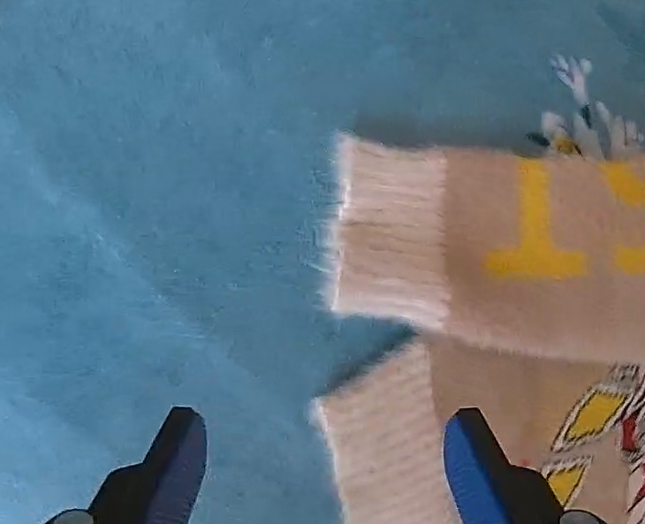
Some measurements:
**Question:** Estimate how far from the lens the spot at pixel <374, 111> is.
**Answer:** I'd estimate 9.0in.

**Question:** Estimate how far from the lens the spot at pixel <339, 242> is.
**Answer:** I'd estimate 8.7in.

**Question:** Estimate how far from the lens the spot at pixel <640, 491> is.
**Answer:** I'd estimate 11.8in.

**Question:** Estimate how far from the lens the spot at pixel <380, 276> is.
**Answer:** I'd estimate 8.8in.

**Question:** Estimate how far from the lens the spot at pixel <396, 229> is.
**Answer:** I'd estimate 8.9in.

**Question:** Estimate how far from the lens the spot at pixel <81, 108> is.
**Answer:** I'd estimate 7.3in.

